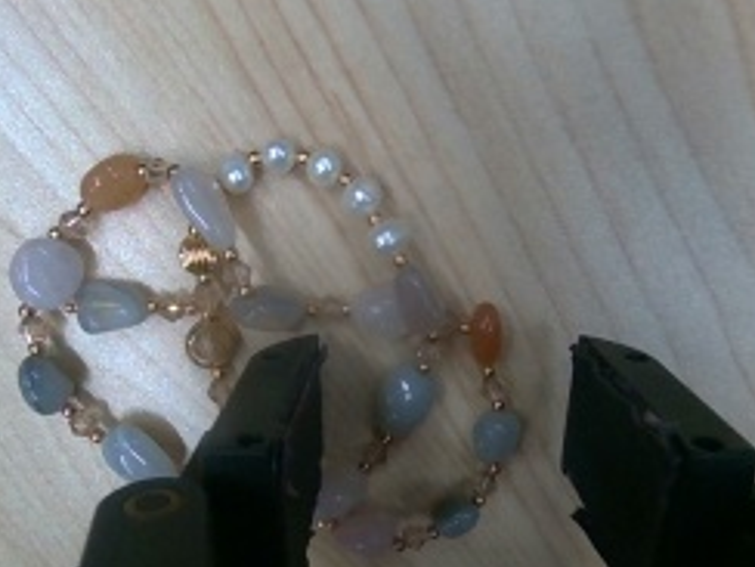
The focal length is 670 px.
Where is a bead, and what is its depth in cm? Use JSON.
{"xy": [44, 274], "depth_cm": 10.5}
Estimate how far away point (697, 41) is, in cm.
10.4
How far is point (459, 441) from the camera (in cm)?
11.6
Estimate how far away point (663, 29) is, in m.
0.103
